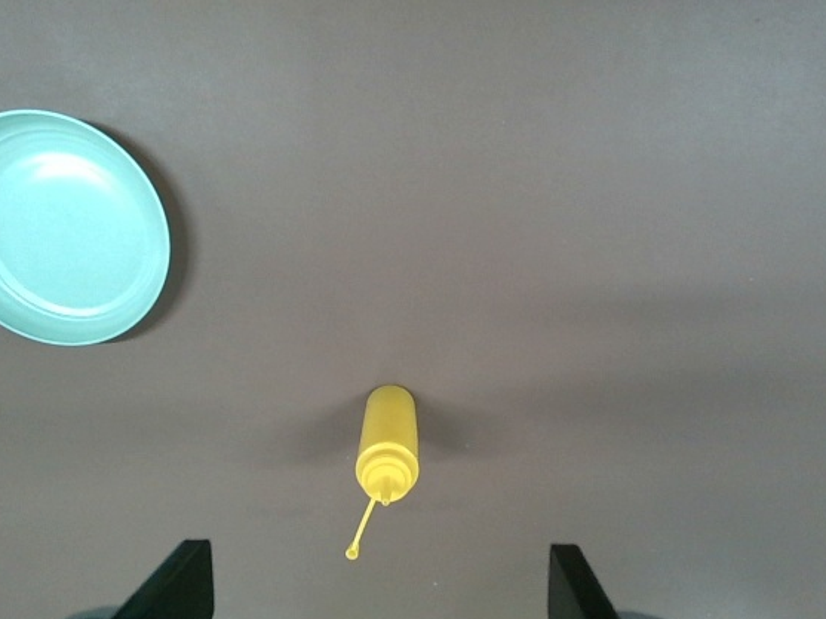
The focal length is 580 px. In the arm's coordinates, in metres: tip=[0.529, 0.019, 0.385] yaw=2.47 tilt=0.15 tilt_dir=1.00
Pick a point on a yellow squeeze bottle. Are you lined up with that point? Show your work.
Yellow squeeze bottle: pixel (387, 463)
Going straight down, the gripper lands at: (400, 303)
Offset right in the picture: about -0.009 m
Offset up in the picture: about -0.089 m
Picture right, in the arm's axes = (cos(yaw), sin(yaw)) = (cos(2.47), sin(2.47)) = (-0.783, 0.622)
Picture up, in the arm's axes = (-sin(yaw), cos(yaw)) = (-0.622, -0.783)
Move = offset right * picture right + offset up * picture up = -0.009 * (-0.783, 0.622) + (-0.089) * (-0.622, -0.783) = (0.062, 0.064) m
Target = tip + move = (0.529, 0.019) + (0.062, 0.064) = (0.591, 0.083) m
Distance to move = sqrt(0.062^2 + 0.064^2) = 0.089 m
Lined up (within 0.02 m)? 0.089 >= 0.02, so no
